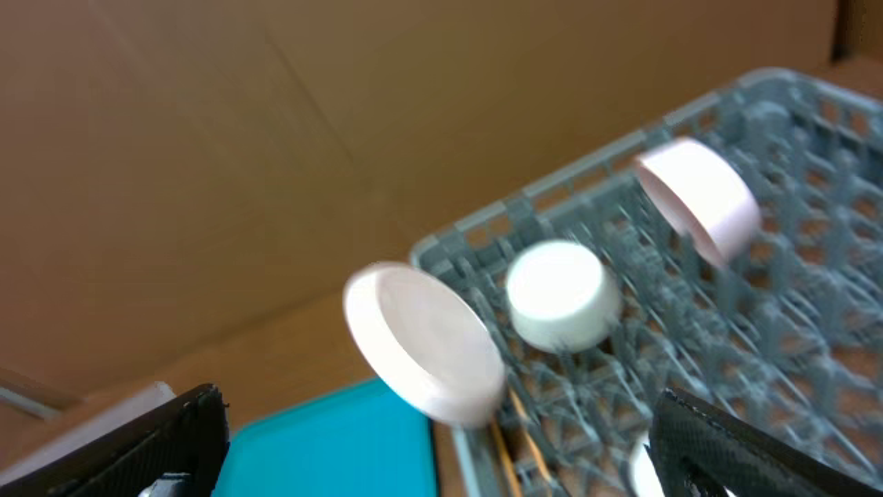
(1) is the small white cup seen at <562, 291> more right than the gripper fingers
Options: No | Yes
Solution: Yes
(2) What is the forward (approach-axis) distance from the jaw tips to the small white cup seen at <562, 291>?
Options: 31.3 centimetres | 47.6 centimetres
Solution: 31.3 centimetres
